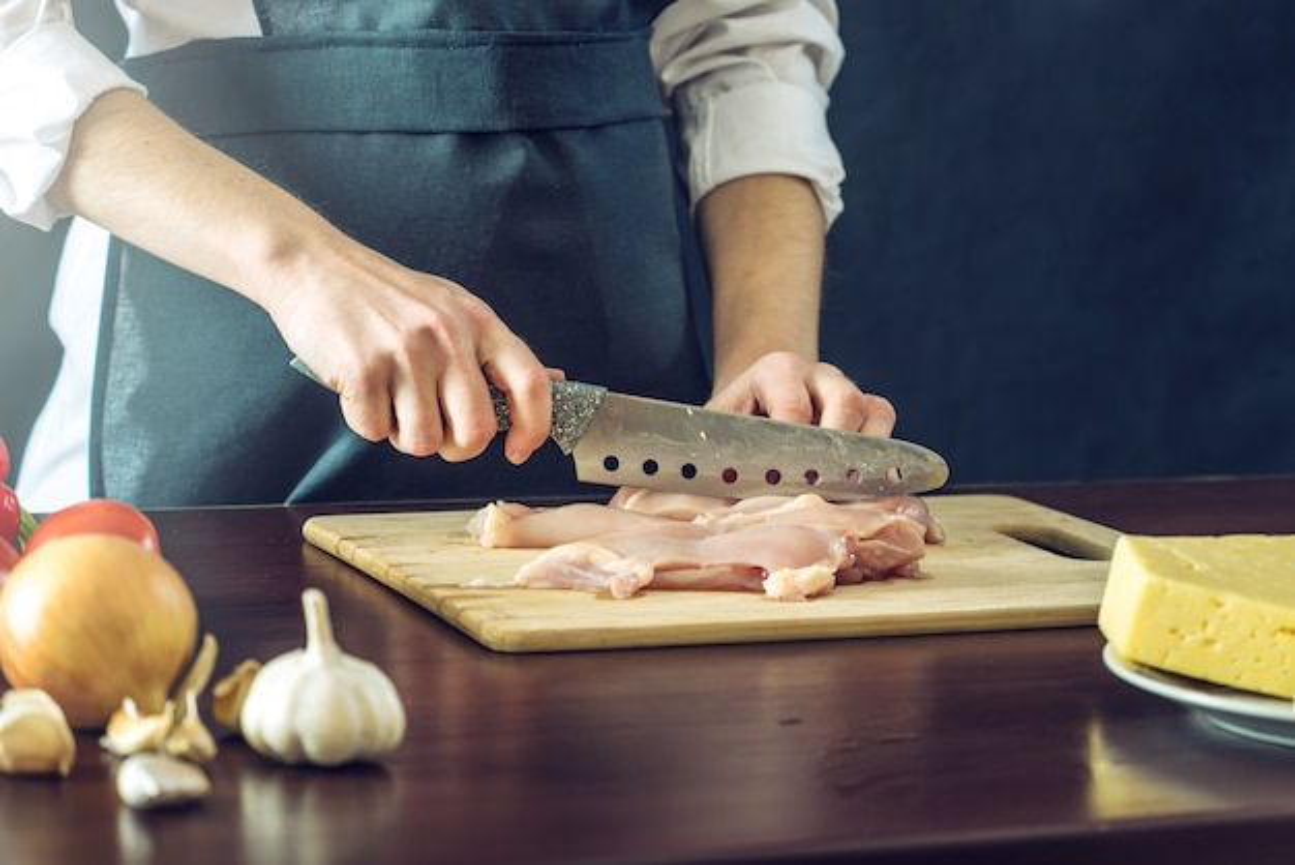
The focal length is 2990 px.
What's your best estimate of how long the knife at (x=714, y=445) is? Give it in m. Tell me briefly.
0.33 meters or so.
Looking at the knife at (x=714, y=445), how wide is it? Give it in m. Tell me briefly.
Roughly 0.04 meters.
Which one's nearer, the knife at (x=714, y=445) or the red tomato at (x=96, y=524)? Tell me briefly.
Going with the red tomato.
